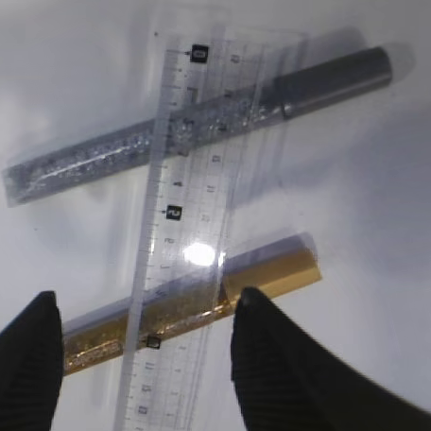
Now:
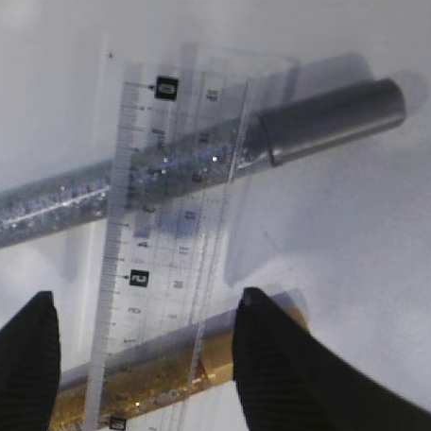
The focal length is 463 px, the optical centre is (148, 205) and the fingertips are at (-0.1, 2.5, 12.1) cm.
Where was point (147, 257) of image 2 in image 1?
[181, 195]
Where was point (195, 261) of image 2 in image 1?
[219, 198]
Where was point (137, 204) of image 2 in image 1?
[174, 150]
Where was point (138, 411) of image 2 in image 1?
[171, 332]
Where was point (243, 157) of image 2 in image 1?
[260, 111]
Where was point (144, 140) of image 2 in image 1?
[181, 96]
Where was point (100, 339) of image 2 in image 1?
[141, 265]
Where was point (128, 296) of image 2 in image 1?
[164, 228]
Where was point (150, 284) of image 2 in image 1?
[183, 218]
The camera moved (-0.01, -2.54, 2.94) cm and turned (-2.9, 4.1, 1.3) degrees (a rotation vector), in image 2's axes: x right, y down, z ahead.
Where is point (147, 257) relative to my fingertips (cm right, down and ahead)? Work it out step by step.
Match in image 1: (181, 195)
Lens distortion: small
With the camera's turn undone = (181, 195) rotated by (2.9, -4.1, -1.3) degrees = (147, 171)
Disparity in y = 171 − 257 = -86 px
Pixels from centre = 171 − 205 = -34 px
Depth = (focal length × move down − pixels from centre × move ahead) ÷ disparity = (463 × (-2.54) − (-34) × 2.94) ÷ (-86) = (-1176.02 − (-99.96)) ÷ (-86) = -1076.06 ÷ (-86) = 12.5 cm
Right of the camera = (x − centre x) × depth ÷ focal length = (147 − 148) × 12.5 ÷ 463 = 0.0 cm
Down from the camera = (y − centre y) × depth ÷ focal length = (257 − 205) × 12.5 ÷ 463 = 1.4 cm
Offset = (right, down, depth) − fingertips = (0.0, 1.4, 12.5) − (-0.1, 2.5, 12.1) = (0.1, -1.1, 0.4) cm
Would the fingertips close on that exact spot? maybe
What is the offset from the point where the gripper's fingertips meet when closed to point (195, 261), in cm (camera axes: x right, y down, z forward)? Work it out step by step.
Match in image 1: (219, 198)
Lens distortion: small
With the camera's turn undone = (219, 198) rotated by (2.9, -4.1, -1.3) degrees = (185, 173)
Disparity in y = 173 − 261 = -88 px
Pixels from centre = 173 − 205 = -32 px
Depth = (focal length × move down − pixels from centre × move ahead) ÷ disparity = (463 × (-2.54) − (-32) × 2.94) ÷ (-88) = (-1176.02 − (-94.08)) ÷ (-88) = -1081.94 ÷ (-88) = 12.3 cm
Right of the camera = (x − centre x) × depth ÷ focal length = (195 − 148) × 12.3 ÷ 463 = 1.2 cm
Down from the camera = (y − centre y) × depth ÷ focal length = (261 − 205) × 12.3 ÷ 463 = 1.5 cm
Offset = (right, down, depth) − fingertips = (1.2, 1.5, 12.3) − (-0.1, 2.5, 12.1) = (1.3, -1.0, 0.2) cm
Would the fingertips close on that exact spot? maybe
